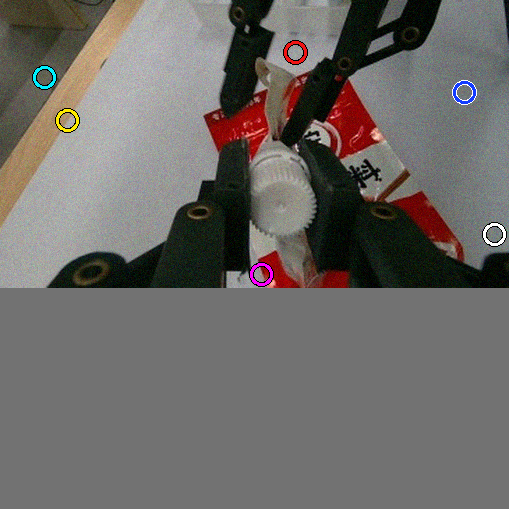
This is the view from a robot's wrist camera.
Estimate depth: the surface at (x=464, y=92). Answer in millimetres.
roughly 311 mm
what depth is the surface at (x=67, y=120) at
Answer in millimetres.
roughly 398 mm
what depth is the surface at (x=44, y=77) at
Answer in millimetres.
roughly 1391 mm
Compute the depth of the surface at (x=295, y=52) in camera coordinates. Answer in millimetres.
roughly 378 mm
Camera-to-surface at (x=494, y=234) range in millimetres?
roughly 249 mm
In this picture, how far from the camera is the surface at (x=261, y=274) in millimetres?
roughly 265 mm
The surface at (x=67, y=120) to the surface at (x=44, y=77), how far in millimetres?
roughly 1276 mm
